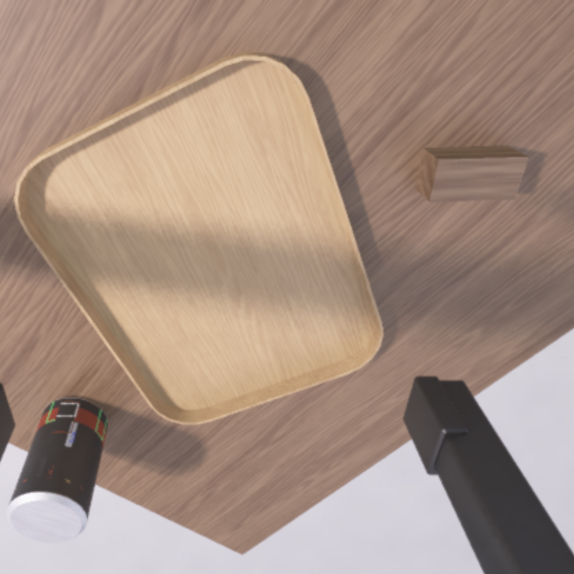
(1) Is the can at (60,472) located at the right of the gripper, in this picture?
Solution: Nope.
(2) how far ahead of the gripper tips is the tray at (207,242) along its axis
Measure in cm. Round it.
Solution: 29 cm or so.
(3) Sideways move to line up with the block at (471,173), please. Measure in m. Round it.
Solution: Probably 0.19 m right.
